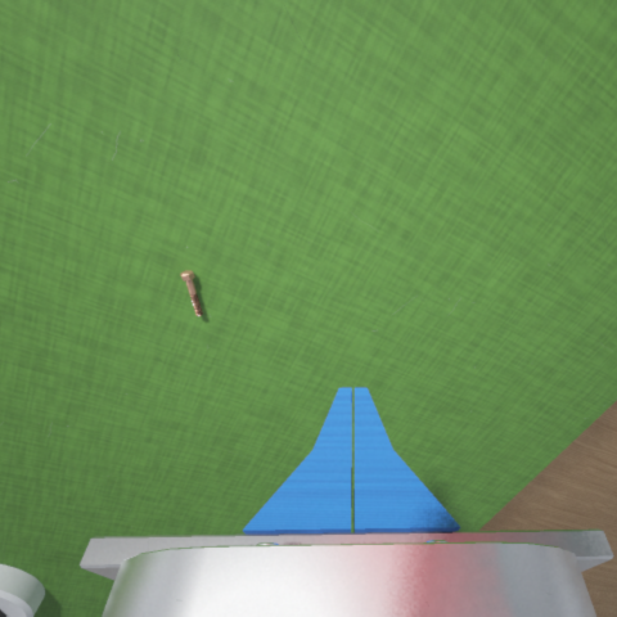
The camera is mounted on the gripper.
Operator: With respect to the gripper, is pixel (409, 291) located on the left or on the right?
Robot: right
Operator: Is the bolt at pixel (192, 291) less than 25 centimetres away from the gripper tips or not?
Robot: yep
Operator: How far forward until the jaws are level with pixel (192, 369)? I need it in cm. A rough figure will do. Say it as you would aloud.
Robot: eight centimetres
Operator: Does the TCP fall short of pixel (337, 76) after 30 centimetres along its heading?
Robot: nope
Operator: is it lined up with pixel (337, 76) within 2.9 centimetres or not
Robot: nope
Operator: How much lateral travel brings the tool tip in line with pixel (192, 369)? I need it in cm. A rough figure will do. Say it as you would aloud.
Robot: left by eleven centimetres
